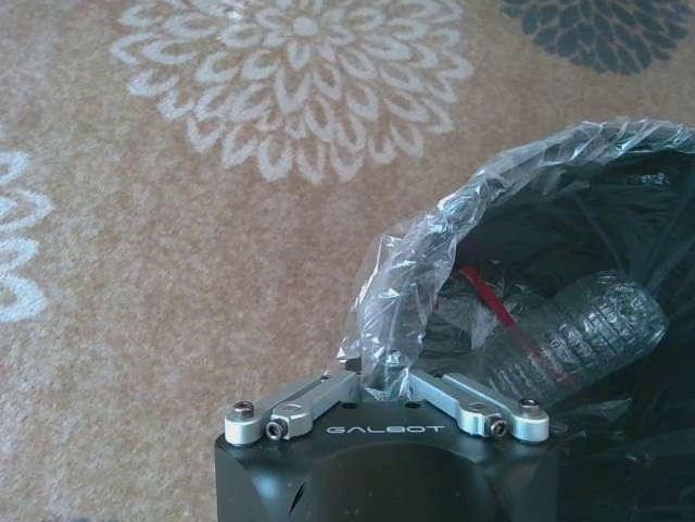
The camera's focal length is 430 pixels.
In this image, the depth of the point at x=202, y=260 is roughly 44.0 centimetres.
When the point at x=249, y=64 and the point at x=637, y=103 are compared by distance to the camera, the closer is the point at x=249, y=64.
The point at x=179, y=86 has a depth from the camera of 48.1 centimetres.
Between the point at x=168, y=494 and the point at x=491, y=131, the greater distance from the camera belongs to the point at x=491, y=131.
Relative to the camera, the point at x=135, y=317 sits at a depth of 41.2 centimetres.
